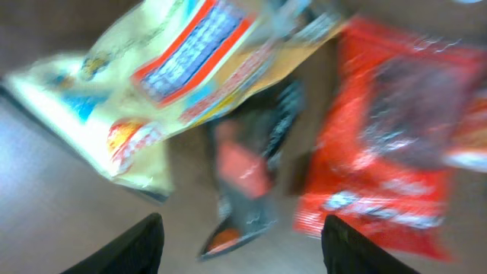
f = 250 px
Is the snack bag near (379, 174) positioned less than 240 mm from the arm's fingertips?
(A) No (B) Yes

(B)

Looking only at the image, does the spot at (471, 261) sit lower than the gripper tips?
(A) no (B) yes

(B)

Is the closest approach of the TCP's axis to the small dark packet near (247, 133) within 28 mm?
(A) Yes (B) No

(A)

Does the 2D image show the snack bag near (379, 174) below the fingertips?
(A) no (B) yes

(A)

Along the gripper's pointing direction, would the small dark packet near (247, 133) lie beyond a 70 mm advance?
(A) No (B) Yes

(B)

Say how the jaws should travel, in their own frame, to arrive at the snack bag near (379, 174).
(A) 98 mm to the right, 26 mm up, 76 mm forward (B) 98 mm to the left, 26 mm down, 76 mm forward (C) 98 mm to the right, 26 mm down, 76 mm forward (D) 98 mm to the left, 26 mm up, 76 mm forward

(C)

